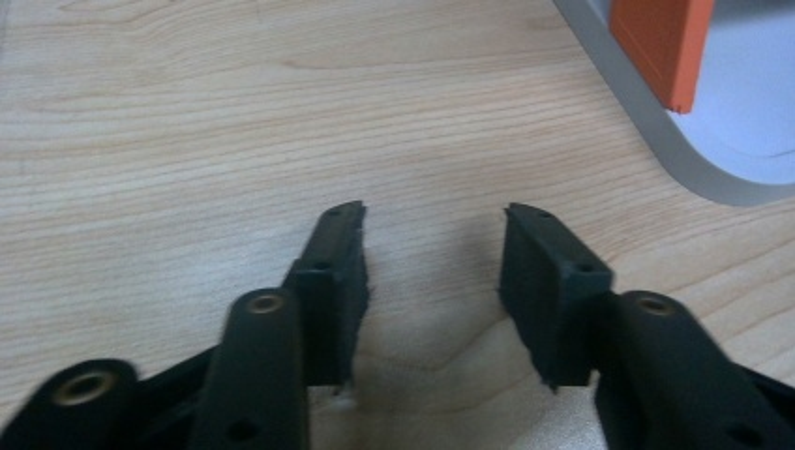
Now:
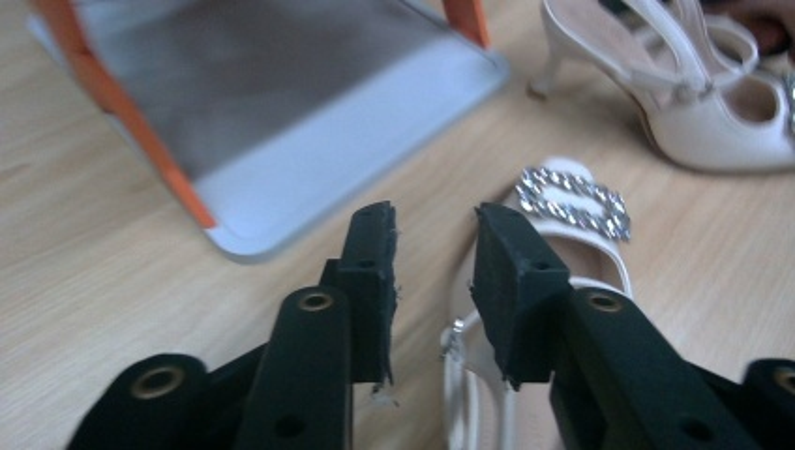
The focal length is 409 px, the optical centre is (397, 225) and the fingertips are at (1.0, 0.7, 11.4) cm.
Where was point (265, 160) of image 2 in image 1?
[762, 40]
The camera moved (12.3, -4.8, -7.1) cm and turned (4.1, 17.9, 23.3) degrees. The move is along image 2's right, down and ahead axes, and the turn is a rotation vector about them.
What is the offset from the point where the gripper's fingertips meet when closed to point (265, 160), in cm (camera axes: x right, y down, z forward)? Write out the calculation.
In image 1: (762, 40)
Lens distortion: small
Corrected for the turn = (762, 40) rotated by (-4.1, -17.9, -23.3) degrees = (501, 19)
Shift in x = 501 − 265 = 236 px
Pixels from centre = 501 − 397 = 104 px
Depth = (focal length × move right − pixels from centre × move ahead) ÷ shift = (409 × 12.3 − 104 × (-7.1)) ÷ 236 = (5030.7 − (-738.4)) ÷ 236 = 5769.1 ÷ 236 = 24.4 cm
Right of the camera = (x − centre x) × depth ÷ focal length = (265 − 397) × 24.4 ÷ 409 = -7.9 cm
Down from the camera = (y − centre y) × depth ÷ focal length = (160 − 225) × 24.4 ÷ 409 = -3.9 cm
From the fingertips = (right, down, depth) − fingertips = (-7.9, -3.9, 24.4) − (1.0, 0.7, 11.4) = (-8.9, -4.6, 13.0) cm
Between the fingers? no
